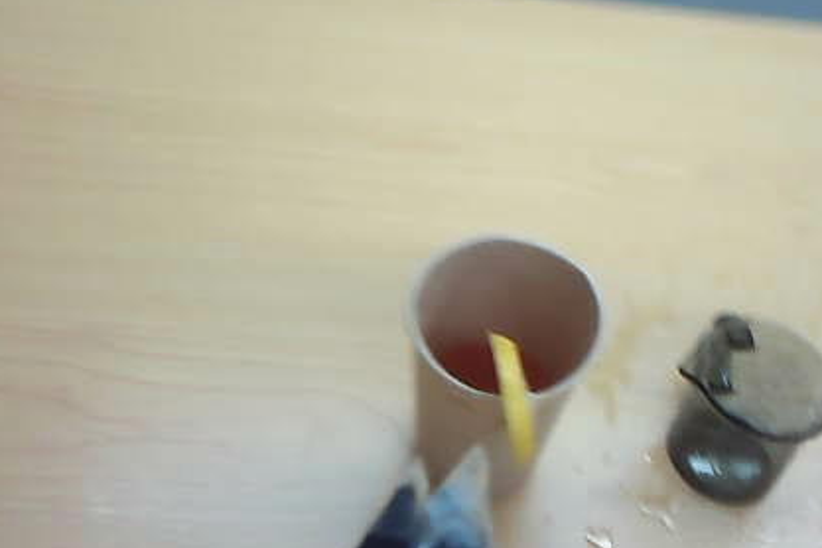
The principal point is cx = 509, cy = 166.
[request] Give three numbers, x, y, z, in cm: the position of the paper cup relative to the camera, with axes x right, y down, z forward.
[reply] [-2.0, 8.8, 31.8]
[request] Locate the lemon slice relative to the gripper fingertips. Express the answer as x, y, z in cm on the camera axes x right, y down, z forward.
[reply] [1.0, 3.5, 18.8]
